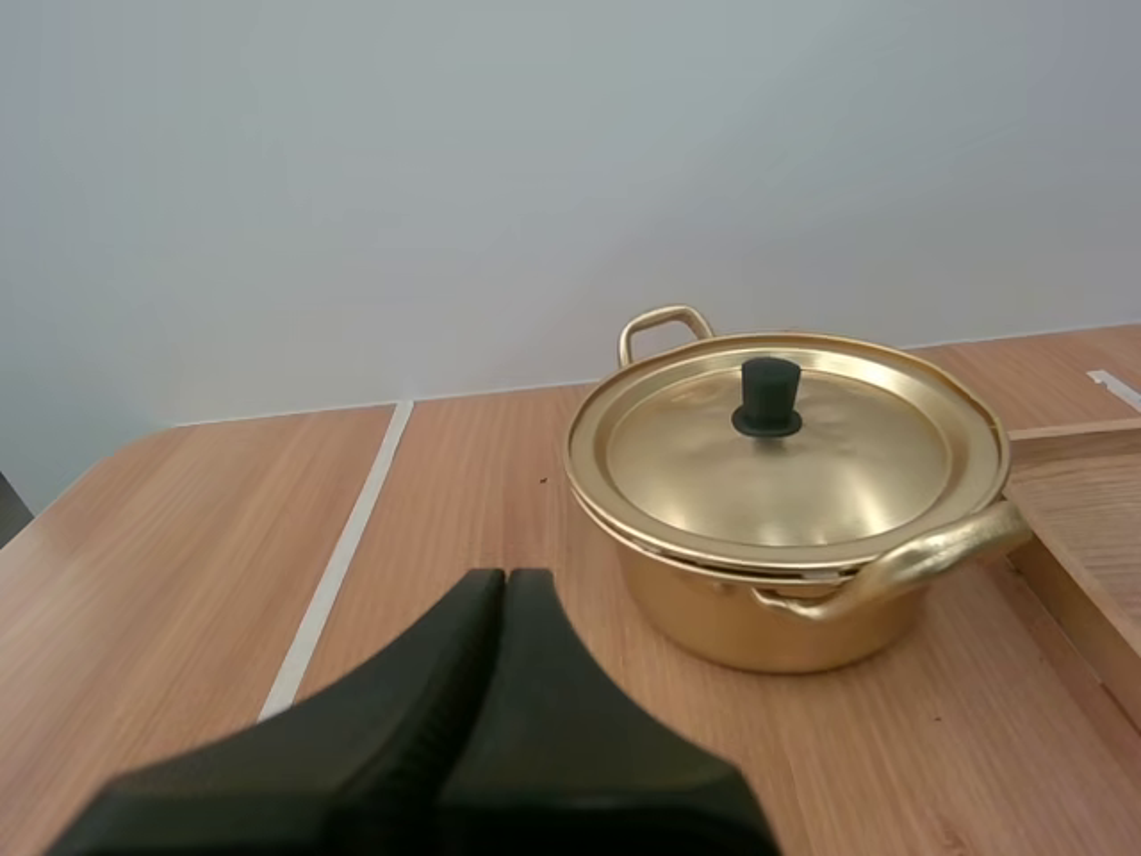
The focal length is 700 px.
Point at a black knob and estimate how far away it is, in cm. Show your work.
Pixel: (771, 378)
Edge pixels: (767, 357), (767, 436)
Size in pixels = 436 − 357 = 79 px
Physical size ≈ 3.1 cm
Distance from the camera = focal length × physical size ÷ size in pixels = 700 × 3.1 ÷ 79 = 27.5 cm
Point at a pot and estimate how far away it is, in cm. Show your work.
Pixel: (781, 482)
Edge pixels: (565, 458), (1015, 547)
Size in pixels = √((1015 − 565)² + (547 − 458)²) = 459 px
Physical size ≈ 16.1 cm
Distance from the camera = focal length × physical size ÷ size in pixels = 700 × 16.1 ÷ 459 = 24.6 cm
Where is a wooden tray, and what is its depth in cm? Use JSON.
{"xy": [1075, 480], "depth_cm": 32.8}
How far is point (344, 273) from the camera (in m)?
0.46
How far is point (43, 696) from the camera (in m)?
0.31
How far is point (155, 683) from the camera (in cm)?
30.4
